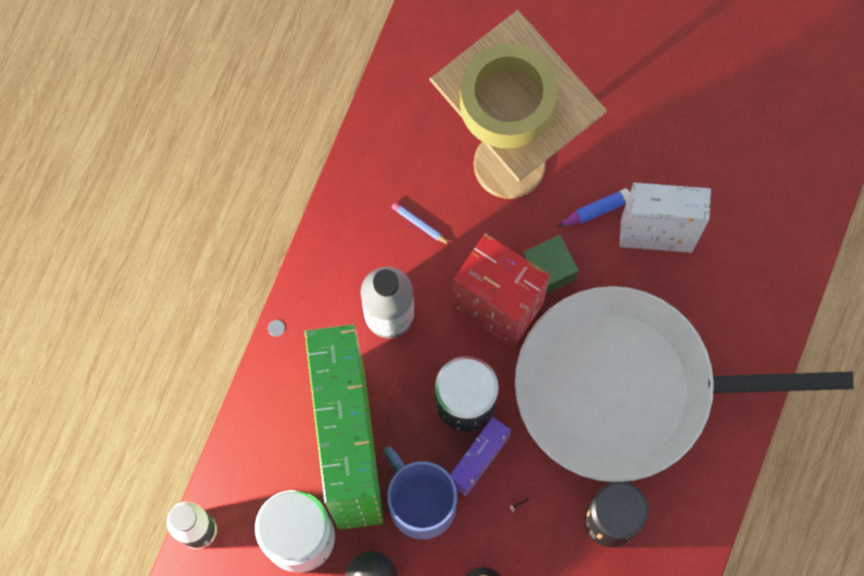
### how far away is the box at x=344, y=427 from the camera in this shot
2.07 meters, roughly.

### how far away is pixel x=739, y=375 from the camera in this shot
2.32 meters, roughly.

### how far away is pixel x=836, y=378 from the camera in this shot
2.29 meters, roughly.

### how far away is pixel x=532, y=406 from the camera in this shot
2.34 meters, roughly.

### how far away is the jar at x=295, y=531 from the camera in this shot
2.19 meters, roughly.

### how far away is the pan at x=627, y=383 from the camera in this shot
2.36 meters, roughly.

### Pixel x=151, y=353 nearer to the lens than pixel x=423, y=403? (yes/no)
No

